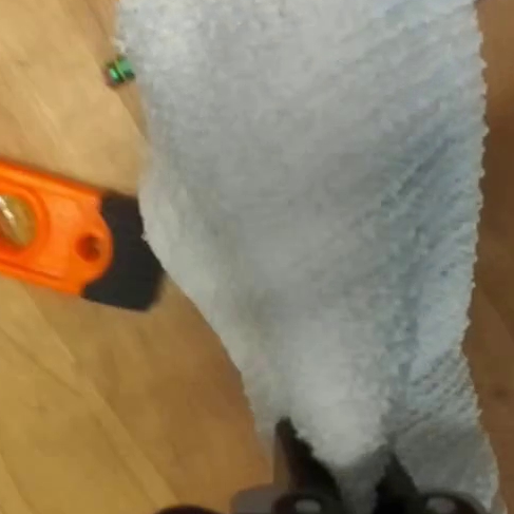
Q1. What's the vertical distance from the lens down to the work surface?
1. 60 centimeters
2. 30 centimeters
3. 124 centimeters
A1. 2

